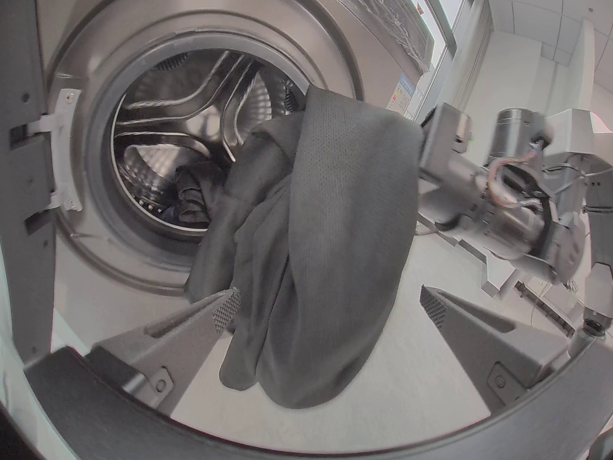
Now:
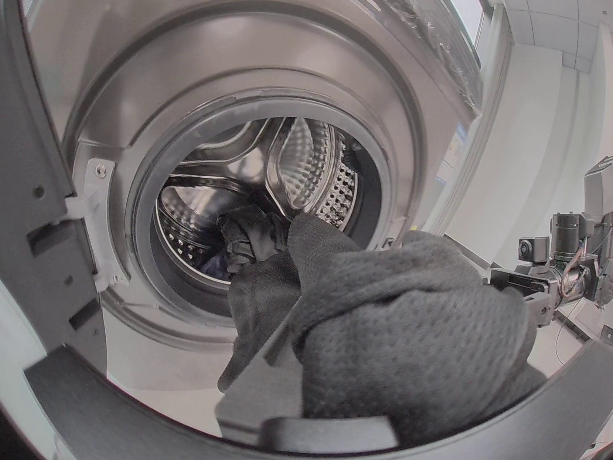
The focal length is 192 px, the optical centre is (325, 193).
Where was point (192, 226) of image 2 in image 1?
[154, 188]
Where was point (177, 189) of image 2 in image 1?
[140, 151]
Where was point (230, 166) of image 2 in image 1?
[188, 123]
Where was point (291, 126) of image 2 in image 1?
[248, 86]
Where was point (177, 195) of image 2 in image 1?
[140, 158]
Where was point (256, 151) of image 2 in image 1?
[213, 108]
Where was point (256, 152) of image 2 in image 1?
[213, 109]
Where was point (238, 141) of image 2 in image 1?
[195, 98]
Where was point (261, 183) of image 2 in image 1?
[219, 141]
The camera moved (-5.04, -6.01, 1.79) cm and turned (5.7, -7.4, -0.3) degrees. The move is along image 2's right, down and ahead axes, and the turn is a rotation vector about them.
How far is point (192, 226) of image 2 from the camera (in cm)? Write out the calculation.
Match in image 1: (154, 188)
Lens distortion: too large to triangulate
Depth by eye ≈ 40.7 cm
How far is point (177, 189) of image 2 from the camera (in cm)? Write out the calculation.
Match in image 1: (140, 151)
Lens distortion: too large to triangulate
Depth by eye ≈ 36.8 cm
